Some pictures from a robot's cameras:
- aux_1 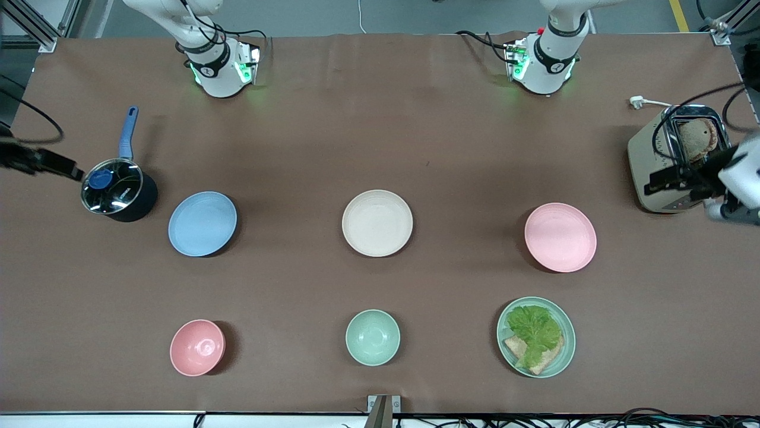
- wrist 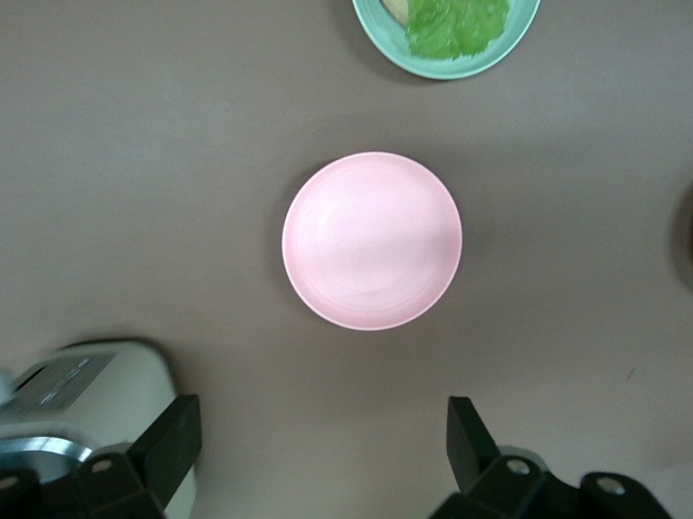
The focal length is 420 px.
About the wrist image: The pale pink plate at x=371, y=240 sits 33.5 cm from the gripper's fingertips.
